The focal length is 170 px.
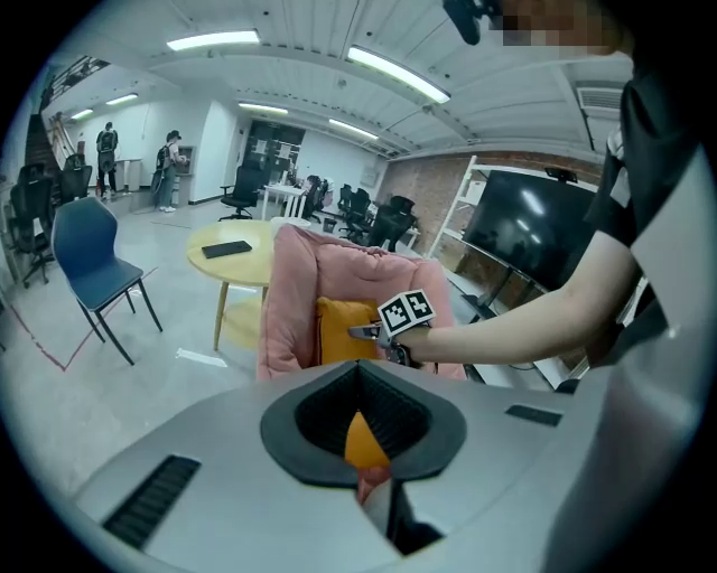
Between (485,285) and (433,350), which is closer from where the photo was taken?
(433,350)

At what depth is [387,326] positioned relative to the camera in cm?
32.0

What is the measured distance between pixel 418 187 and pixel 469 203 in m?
2.277

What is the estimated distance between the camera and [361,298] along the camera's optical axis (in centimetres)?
53.1

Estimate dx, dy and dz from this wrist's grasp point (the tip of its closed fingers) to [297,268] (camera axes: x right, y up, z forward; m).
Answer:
(-0.150, 0.083, 0.285)

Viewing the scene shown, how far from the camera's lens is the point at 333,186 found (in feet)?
12.299

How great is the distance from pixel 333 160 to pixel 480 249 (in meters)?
4.832

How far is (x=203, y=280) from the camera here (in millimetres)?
1201

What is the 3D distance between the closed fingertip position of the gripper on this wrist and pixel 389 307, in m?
0.222

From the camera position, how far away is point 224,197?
6.897 ft

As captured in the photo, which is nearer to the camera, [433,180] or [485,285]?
[485,285]

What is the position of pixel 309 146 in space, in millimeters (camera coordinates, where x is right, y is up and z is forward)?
(-1316, 3840, 3972)

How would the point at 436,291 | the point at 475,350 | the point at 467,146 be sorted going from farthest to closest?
the point at 467,146
the point at 436,291
the point at 475,350

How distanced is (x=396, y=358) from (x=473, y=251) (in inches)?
92.20

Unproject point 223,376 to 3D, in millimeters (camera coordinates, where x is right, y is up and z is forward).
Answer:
(-722, -528, 704)

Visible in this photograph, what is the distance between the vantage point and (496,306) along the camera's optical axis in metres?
1.516

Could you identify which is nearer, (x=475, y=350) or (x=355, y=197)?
(x=475, y=350)

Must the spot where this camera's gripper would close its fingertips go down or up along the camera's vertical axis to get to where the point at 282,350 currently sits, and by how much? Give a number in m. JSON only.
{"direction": "down", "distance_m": 0.098}

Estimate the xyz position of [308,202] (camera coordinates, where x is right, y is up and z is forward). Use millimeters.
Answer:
(-1036, 1721, 3433)

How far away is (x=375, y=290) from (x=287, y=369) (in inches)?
13.76

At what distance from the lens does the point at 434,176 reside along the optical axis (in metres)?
2.971

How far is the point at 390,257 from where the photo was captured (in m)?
0.582

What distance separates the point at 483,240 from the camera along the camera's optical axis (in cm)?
117.6

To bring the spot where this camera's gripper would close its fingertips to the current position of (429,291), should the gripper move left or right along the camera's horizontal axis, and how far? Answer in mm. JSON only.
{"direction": "right", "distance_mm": 271}

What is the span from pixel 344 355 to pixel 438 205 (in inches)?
129.07

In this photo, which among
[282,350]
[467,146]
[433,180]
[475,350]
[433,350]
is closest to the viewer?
[475,350]

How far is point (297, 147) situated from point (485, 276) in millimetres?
5476
